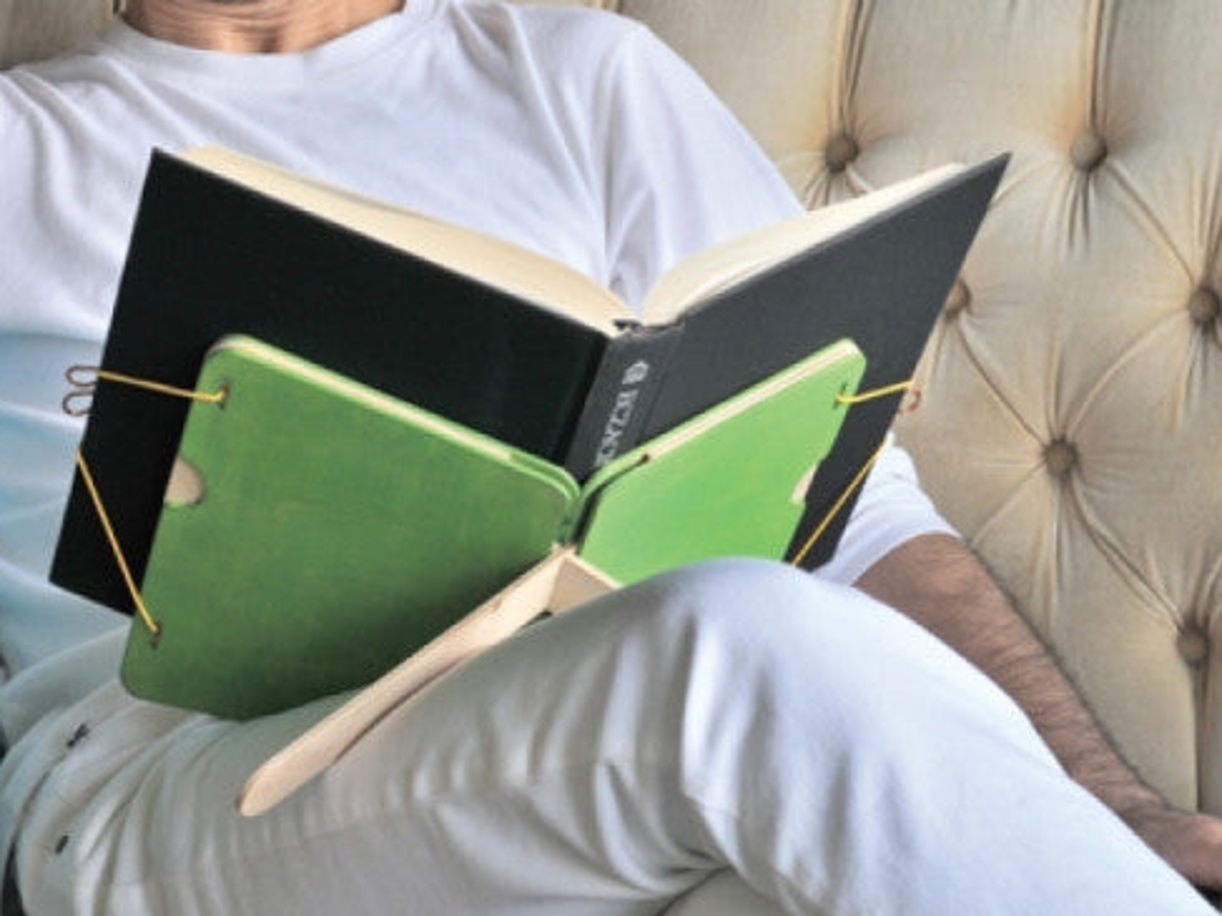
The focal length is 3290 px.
(1) How long is the open book near (x=488, y=322) please in centimeters?
Solution: 32 centimeters
(2) i need the depth for the open book near (x=488, y=322)
In centimeters, please.
Solution: 122 centimeters
